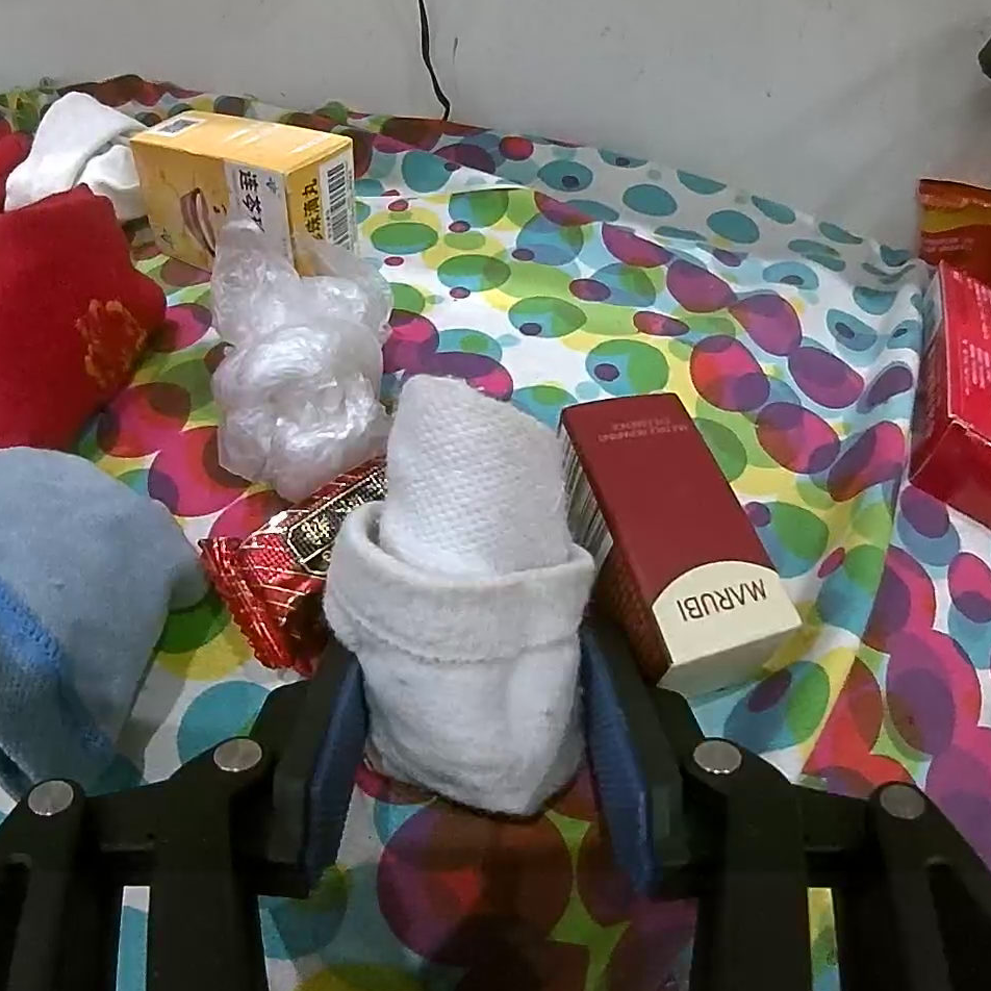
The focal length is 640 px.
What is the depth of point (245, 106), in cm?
28.1
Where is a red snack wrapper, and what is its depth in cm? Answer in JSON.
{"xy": [293, 565], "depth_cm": 11.8}
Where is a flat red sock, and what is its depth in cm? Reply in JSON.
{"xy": [30, 335], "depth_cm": 13.2}
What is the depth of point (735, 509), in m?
0.12
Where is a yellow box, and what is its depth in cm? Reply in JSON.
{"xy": [247, 191], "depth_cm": 16.9}
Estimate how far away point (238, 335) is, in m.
0.14
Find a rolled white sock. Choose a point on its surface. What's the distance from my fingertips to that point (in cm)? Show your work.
Where the fingertips would meet: pixel (485, 646), depth: about 12.9 cm
Rolled white sock: pixel (463, 579), depth: about 9.1 cm
Forward = object depth - fingertip depth = 9.1 - 12.9 = -3.8 cm
Right of the fingertips: about -0.3 cm
Down from the fingertips: about -2.1 cm
Straight-line distance = sqrt(forward^2 + right^2 + down^2) = sqrt((-3.8)^2 + (-0.3)^2 + (-2.1)^2) = 4.4 cm
